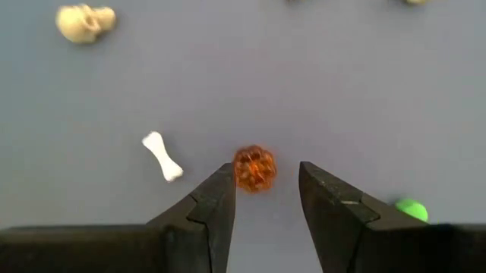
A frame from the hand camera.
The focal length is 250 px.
The white bone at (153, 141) would end up on which side, right or left, if the picture were turned through 180°? Return JSON. Answer: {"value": "right"}
Suppose the picture is shown in a mirror. Does the white bone then appear on the left? Return JSON. Answer: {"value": "no"}
In photo terms, if a rope tied to the cream skull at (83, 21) is pulled rightwards, does the cream skull move away from the centre or toward the centre? Return JSON. Answer: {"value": "toward the centre"}
